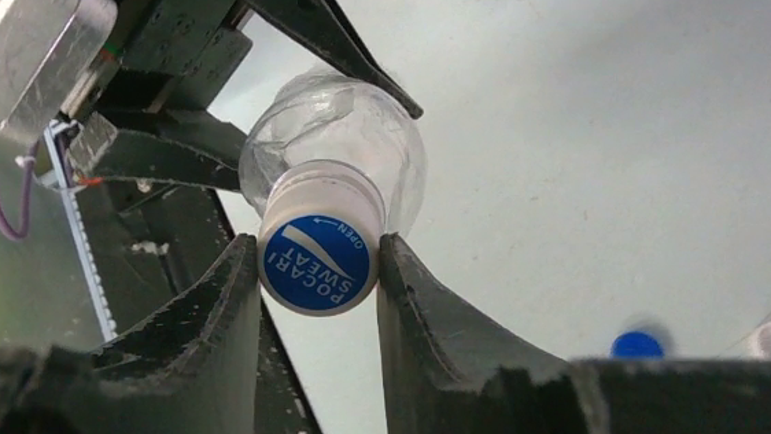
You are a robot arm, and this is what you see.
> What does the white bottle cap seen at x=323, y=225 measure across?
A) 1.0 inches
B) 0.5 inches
A
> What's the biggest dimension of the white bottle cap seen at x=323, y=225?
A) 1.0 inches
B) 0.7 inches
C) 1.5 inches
C
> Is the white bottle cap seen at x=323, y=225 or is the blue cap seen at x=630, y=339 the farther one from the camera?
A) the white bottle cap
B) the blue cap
B
